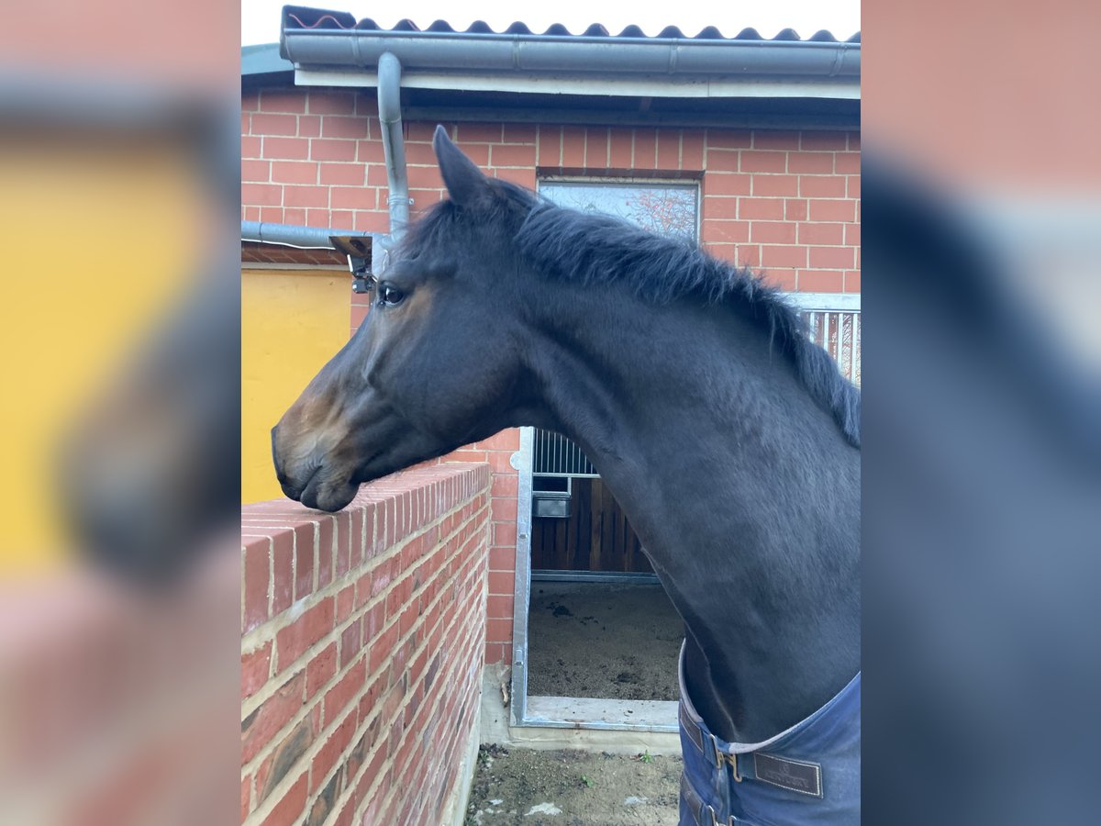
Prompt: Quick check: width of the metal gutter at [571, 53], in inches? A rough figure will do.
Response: 5 in

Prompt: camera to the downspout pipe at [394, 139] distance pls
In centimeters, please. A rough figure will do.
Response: 367 cm

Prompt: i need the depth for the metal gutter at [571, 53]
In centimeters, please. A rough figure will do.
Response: 353 cm

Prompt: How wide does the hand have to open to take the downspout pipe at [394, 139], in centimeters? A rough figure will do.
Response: 9 cm

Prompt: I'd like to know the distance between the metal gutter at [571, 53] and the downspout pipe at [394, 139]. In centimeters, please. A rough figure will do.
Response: 90 cm

